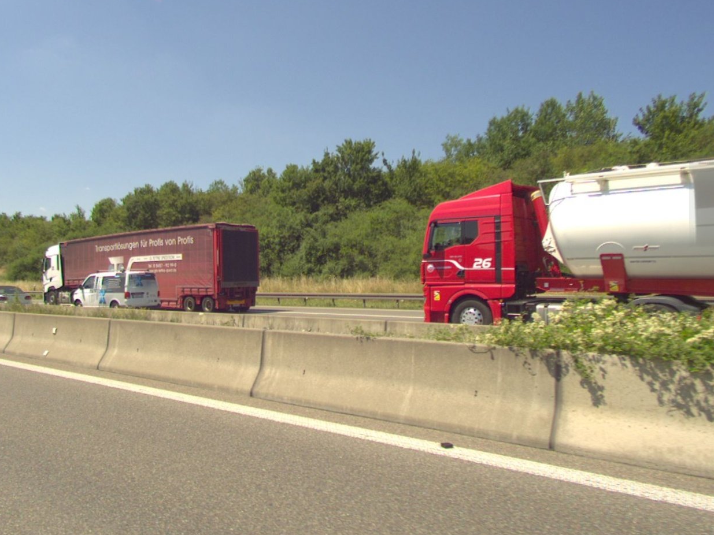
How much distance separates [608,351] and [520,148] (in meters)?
56.1

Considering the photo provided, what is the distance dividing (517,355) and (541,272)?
885 cm

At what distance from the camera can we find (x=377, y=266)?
41028mm

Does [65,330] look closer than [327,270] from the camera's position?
Yes

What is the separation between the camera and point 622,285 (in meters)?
13.4

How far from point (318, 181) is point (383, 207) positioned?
29.5ft

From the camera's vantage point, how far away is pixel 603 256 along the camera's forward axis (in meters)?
13.2

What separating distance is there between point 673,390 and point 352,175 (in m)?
45.7

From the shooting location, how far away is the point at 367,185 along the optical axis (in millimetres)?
50345

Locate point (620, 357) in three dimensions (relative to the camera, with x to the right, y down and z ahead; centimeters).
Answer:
(212, 71, 503)

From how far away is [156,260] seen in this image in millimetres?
27882

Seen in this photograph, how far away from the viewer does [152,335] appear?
8358 mm

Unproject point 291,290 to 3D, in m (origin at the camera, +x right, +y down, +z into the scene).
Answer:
(-4.42, 1.49, 38.36)

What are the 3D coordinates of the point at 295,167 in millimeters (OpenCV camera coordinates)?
(-5824, -9079, 53827)

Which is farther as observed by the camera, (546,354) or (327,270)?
(327,270)

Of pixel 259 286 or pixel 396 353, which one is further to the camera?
pixel 259 286

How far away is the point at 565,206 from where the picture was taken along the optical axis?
14664 millimetres

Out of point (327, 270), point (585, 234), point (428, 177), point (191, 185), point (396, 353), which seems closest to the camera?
point (396, 353)

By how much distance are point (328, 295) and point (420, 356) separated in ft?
96.5

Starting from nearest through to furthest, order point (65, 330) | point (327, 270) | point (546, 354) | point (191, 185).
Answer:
point (546, 354)
point (65, 330)
point (327, 270)
point (191, 185)

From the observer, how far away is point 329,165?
51163mm

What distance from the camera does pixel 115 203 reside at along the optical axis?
75.6 metres

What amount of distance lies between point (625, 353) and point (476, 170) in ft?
157
